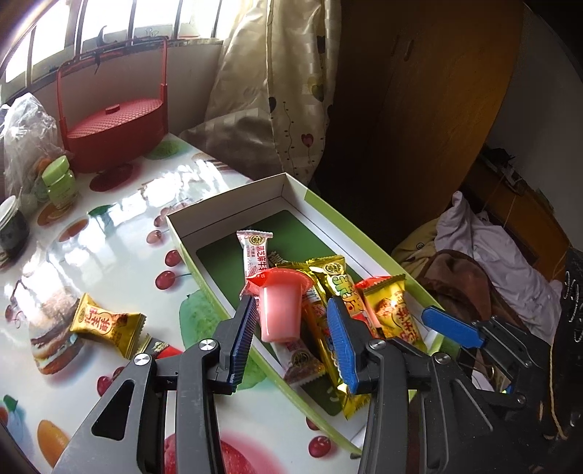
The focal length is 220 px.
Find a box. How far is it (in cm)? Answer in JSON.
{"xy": [278, 204], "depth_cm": 26.9}
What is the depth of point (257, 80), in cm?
53.8
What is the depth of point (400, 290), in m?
0.156
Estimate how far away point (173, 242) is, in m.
0.200
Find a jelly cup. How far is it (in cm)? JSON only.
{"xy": [280, 288], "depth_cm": 14.2}
